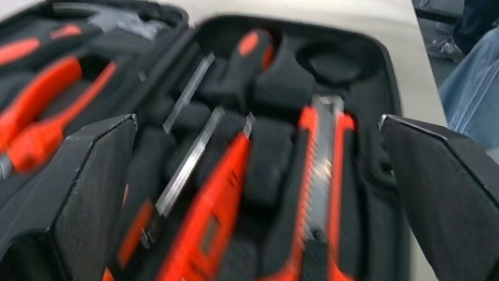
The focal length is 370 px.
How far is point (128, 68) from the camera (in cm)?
22.8
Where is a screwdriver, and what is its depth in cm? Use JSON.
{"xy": [187, 273], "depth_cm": 13.1}
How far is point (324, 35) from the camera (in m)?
0.275
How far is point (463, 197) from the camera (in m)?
0.068
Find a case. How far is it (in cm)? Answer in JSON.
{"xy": [74, 219], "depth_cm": 6.3}
